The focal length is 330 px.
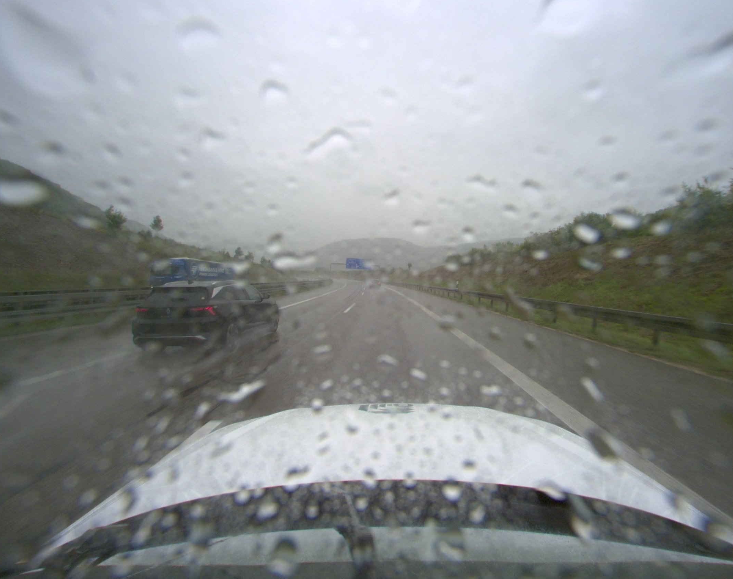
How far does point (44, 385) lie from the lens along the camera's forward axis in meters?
4.96

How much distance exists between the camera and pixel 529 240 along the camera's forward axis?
31818 millimetres

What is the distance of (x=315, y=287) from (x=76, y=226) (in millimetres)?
42354

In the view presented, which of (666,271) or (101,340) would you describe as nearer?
(101,340)

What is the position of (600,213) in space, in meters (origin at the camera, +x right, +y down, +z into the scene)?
(15.87, -5.09, 21.57)

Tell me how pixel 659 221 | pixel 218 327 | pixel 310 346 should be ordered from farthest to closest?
1. pixel 659 221
2. pixel 310 346
3. pixel 218 327

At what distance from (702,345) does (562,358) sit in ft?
14.7

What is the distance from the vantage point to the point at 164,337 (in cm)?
539

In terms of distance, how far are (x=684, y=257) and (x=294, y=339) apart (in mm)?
14747

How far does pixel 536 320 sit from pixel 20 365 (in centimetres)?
1218

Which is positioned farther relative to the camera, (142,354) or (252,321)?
(252,321)

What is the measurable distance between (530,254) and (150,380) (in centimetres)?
3247

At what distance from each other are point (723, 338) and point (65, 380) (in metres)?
10.2

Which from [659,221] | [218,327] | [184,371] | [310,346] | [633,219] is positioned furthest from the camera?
[633,219]

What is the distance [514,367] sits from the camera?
5.39m

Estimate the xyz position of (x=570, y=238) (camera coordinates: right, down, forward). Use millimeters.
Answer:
(15541, -3885, 24448)

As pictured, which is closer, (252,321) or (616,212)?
(252,321)

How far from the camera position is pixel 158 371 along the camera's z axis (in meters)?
5.25

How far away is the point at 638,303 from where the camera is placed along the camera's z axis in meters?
11.1

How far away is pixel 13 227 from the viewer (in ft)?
148

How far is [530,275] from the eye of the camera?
22.6 m

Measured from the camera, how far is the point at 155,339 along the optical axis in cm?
491

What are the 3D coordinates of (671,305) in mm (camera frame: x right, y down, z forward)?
(9473, 490, 9885)
